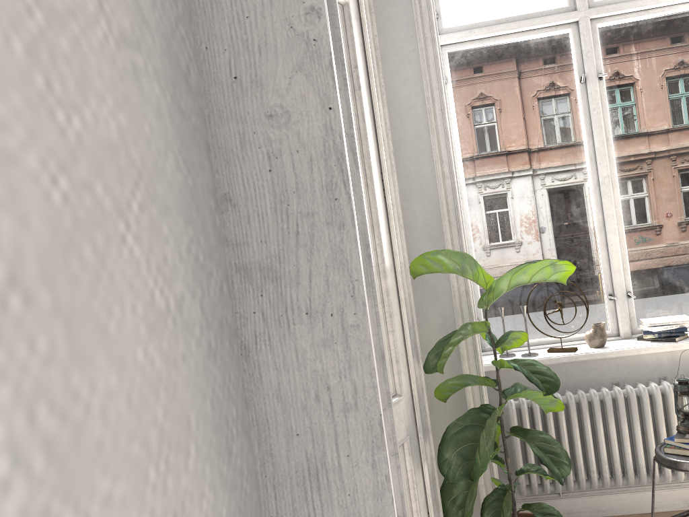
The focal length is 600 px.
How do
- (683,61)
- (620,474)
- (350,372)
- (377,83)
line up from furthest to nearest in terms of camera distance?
1. (683,61)
2. (620,474)
3. (377,83)
4. (350,372)

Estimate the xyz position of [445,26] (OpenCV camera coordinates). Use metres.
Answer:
(0.61, -1.44, 3.64)

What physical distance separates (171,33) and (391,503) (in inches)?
7.4

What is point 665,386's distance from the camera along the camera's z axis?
3.18m

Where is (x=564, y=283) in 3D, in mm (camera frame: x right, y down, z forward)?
(989, 87, 2685)

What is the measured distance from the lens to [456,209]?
3.15 m

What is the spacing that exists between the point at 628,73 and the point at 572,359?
1724 mm

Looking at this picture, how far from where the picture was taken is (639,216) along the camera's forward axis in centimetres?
355

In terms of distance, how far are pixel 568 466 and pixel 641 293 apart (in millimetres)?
1420

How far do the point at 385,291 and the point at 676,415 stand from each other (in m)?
1.69

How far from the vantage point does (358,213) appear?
130 centimetres

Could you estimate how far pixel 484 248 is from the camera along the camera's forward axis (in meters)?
3.65

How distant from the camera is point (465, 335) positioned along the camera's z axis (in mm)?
2650

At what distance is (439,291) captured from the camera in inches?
125

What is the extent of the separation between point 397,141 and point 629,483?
2.22m

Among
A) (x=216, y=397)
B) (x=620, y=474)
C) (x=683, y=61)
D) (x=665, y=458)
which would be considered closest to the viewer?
(x=216, y=397)

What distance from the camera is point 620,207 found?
3537 mm

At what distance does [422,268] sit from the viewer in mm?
2665

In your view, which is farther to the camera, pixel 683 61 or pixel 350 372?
pixel 683 61

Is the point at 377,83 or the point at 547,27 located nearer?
the point at 377,83

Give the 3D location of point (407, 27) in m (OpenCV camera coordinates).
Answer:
(0.33, -1.25, 3.16)

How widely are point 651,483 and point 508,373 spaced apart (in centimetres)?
93

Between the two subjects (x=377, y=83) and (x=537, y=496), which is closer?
(x=377, y=83)
